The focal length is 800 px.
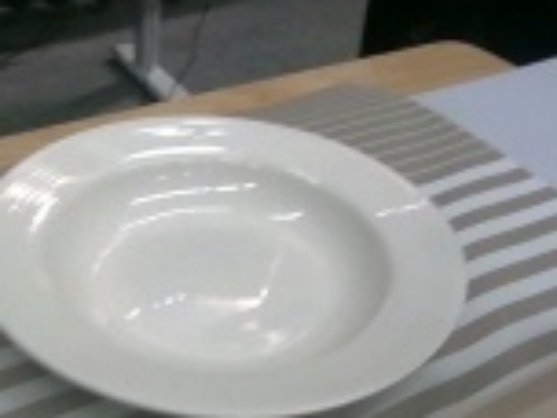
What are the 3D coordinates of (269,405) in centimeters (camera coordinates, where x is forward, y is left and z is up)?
(27.0, 0.3, -6.8)

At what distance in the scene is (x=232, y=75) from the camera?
2.090 meters

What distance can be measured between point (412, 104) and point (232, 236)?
21.8cm

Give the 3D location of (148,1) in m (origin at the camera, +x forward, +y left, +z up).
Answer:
(1.865, 0.304, 0.473)

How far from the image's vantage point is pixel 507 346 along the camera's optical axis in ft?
1.188

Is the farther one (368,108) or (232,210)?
(368,108)

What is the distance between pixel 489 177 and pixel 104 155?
230 millimetres

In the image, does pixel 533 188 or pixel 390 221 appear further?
pixel 533 188

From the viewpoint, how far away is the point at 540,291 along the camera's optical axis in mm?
400

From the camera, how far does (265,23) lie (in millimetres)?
2396

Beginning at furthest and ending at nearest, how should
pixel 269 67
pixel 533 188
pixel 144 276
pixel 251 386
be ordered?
1. pixel 269 67
2. pixel 533 188
3. pixel 144 276
4. pixel 251 386

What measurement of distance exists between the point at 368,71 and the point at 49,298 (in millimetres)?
401

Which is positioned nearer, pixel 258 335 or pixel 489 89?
pixel 258 335

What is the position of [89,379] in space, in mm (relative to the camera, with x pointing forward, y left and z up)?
(269, 66, -59)

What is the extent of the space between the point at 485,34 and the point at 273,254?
1.097 m

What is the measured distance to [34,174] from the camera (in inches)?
14.73

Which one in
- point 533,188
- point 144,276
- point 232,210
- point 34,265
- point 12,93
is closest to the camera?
point 34,265

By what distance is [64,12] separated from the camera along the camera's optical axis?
7.501 ft

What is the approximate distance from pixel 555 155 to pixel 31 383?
36.2 centimetres

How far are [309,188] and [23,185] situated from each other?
0.464 ft

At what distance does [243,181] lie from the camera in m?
0.416

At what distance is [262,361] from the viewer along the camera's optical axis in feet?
1.057

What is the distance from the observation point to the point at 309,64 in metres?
2.198
